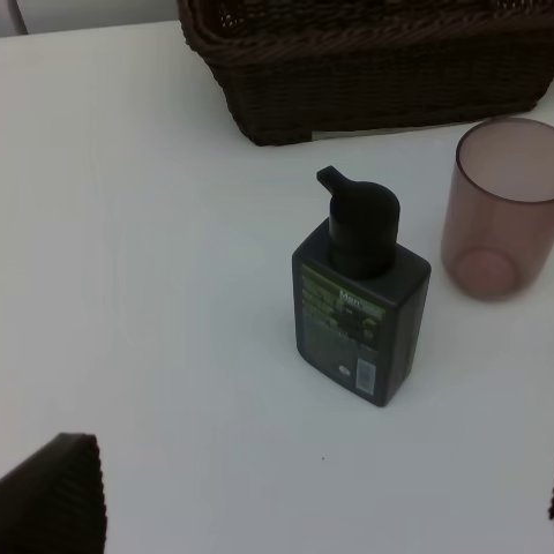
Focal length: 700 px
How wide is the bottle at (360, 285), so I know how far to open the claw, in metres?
0.066 m
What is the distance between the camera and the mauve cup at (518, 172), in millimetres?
410 mm
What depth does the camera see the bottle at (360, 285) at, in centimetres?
32.4 cm
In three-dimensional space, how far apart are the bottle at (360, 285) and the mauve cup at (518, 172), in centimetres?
14.6 cm
